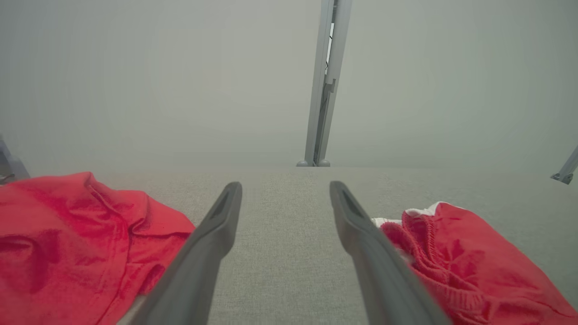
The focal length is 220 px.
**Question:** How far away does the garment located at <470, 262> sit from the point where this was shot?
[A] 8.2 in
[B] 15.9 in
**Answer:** A

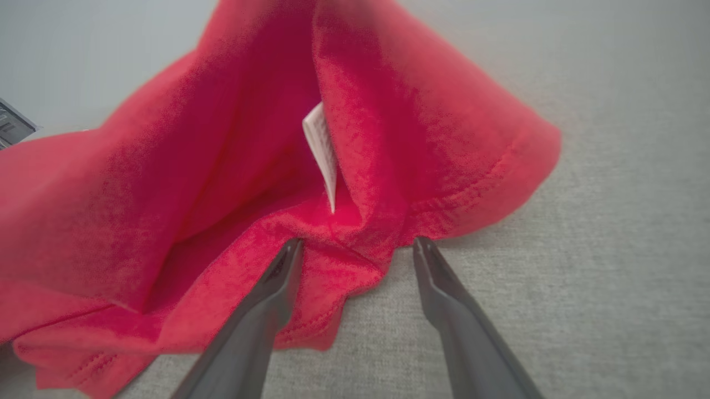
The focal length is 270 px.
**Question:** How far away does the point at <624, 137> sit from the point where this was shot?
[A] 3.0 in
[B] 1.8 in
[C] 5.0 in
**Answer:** C

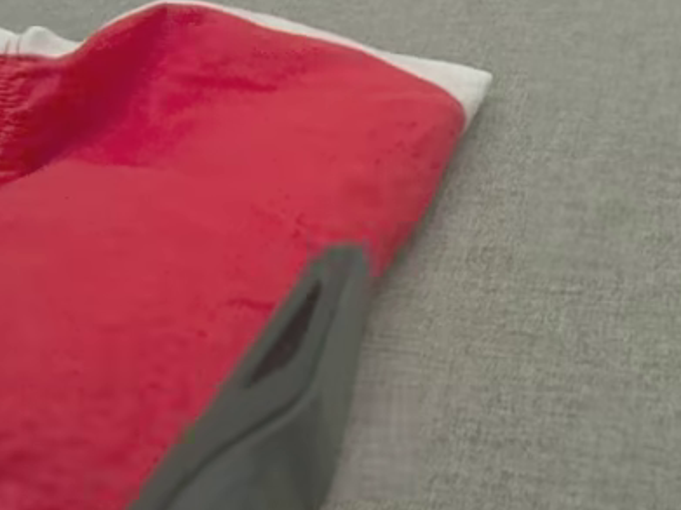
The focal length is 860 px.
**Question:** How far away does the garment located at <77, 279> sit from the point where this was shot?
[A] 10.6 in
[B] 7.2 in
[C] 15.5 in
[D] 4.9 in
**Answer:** B

